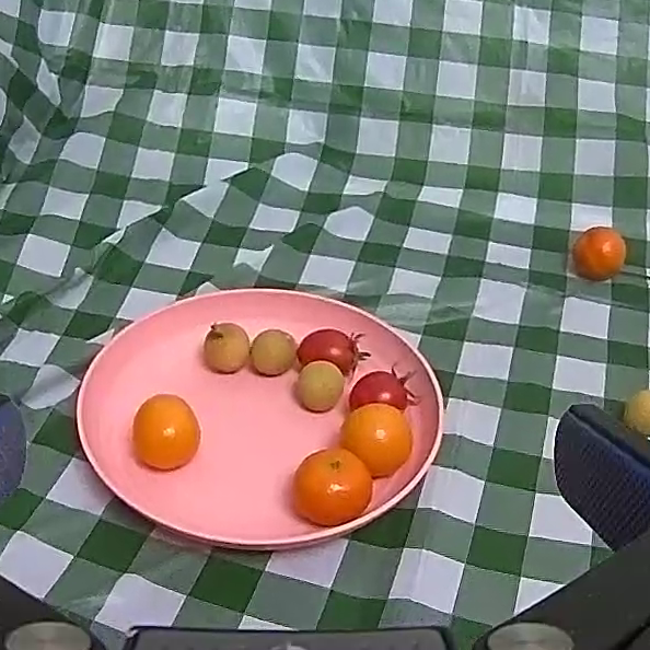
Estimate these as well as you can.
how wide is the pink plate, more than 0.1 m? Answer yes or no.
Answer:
Yes.
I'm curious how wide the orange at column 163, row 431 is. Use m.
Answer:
0.03 m.
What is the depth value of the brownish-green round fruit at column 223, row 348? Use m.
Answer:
0.47 m.
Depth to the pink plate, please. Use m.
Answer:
0.40 m.
